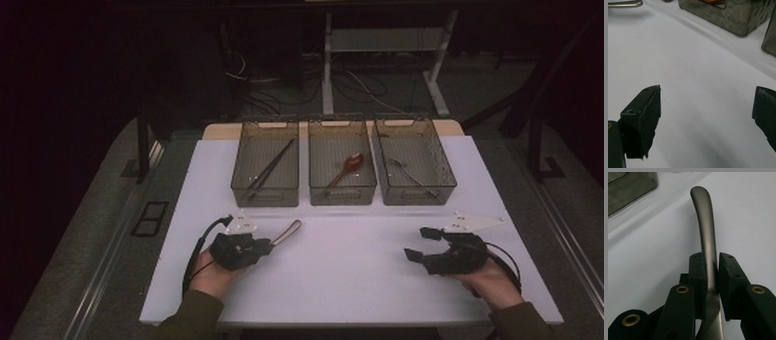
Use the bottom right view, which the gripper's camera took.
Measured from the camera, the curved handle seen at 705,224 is 109 millimeters away.
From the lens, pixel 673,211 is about 171 millimeters away.
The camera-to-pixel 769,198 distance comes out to 185 millimeters.
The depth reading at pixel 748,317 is 66 millimeters.
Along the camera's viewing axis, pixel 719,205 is 177 millimeters out.
